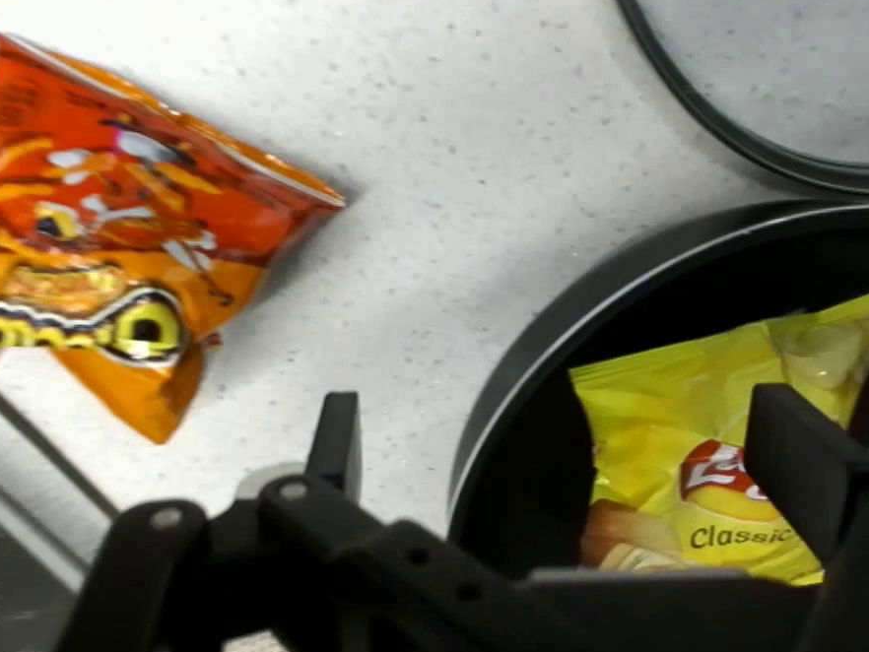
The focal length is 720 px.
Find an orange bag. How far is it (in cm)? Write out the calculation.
Position in the image: (130, 214)
Edge pixels: (102, 400), (172, 110)
Size in the image = √((172 − 102)² + (400 − 110)²) = 298 px
Actual size ≈ 9.8 cm
Depth = focal length × actual size / size in the image = 720 × 9.8 / 298 = 23.7 cm
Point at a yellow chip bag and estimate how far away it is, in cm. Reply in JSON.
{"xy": [682, 514], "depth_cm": 27.9}
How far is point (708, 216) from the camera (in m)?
0.268
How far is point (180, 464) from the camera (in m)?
0.312
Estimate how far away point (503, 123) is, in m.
0.265
